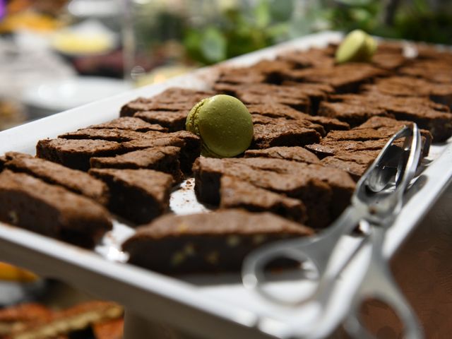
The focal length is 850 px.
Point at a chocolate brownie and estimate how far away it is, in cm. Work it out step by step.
Location: (207, 240)
Edge pixels: (123, 250), (310, 229)
Apparent span = sqrt((310 - 123)^2 + (250 - 229)^2) = 188 px
Actual span ≈ 8.7 cm
Depth = focal length * actual span / apparent span = 850 * 8.7 / 188 = 39.3 cm
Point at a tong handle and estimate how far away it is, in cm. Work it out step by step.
Location: (299, 254)
Edge pixels: (246, 285), (361, 216)
Apparent span = sqrt((361 - 246)^2 + (285 - 216)^2) = 134 px
Actual span ≈ 6.0 cm
Depth = focal length * actual span / apparent span = 850 * 6.0 / 134 = 38.1 cm
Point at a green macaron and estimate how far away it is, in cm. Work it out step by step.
Location: (221, 126)
Edge pixels: (195, 105), (248, 147)
Apparent span = sqrt((248 - 195)^2 + (147 - 105)^2) = 68 px
Actual span ≈ 3.9 cm
Depth = focal length * actual span / apparent span = 850 * 3.9 / 68 = 48.8 cm
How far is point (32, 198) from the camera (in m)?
0.413
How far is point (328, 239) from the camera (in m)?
0.374
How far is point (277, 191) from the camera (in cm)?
42.5
